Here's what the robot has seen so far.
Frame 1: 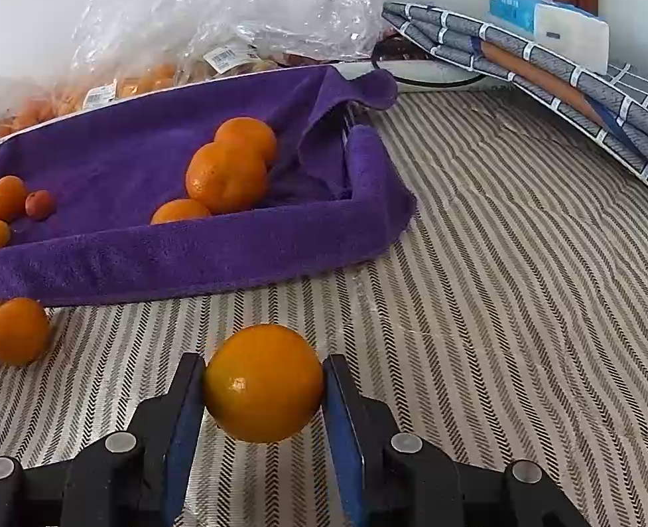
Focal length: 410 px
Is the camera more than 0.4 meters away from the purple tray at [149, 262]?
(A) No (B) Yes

A

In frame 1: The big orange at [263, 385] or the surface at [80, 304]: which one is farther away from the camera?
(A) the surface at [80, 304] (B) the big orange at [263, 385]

A

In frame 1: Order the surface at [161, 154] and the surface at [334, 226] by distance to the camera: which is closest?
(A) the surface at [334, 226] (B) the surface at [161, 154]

A

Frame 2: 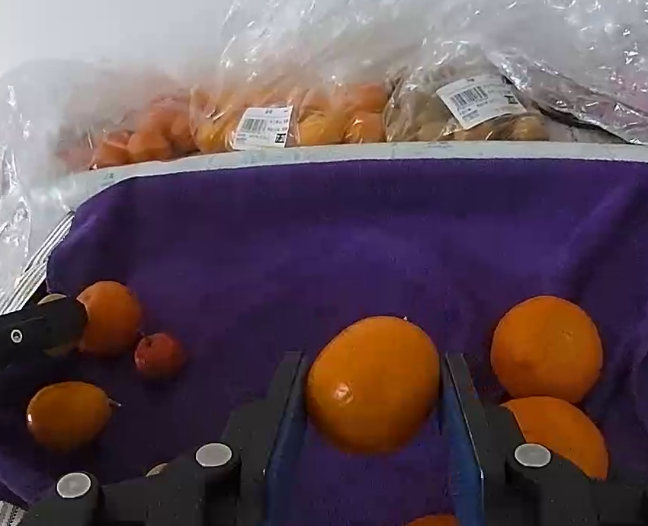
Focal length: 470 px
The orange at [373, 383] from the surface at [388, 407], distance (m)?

0.006 meters

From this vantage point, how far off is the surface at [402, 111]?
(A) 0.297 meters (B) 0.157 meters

A

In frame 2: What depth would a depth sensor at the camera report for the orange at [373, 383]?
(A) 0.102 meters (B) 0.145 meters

A

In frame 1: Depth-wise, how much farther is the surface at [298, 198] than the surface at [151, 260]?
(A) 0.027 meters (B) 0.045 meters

B

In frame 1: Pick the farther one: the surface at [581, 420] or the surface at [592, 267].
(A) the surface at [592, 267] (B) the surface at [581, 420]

A

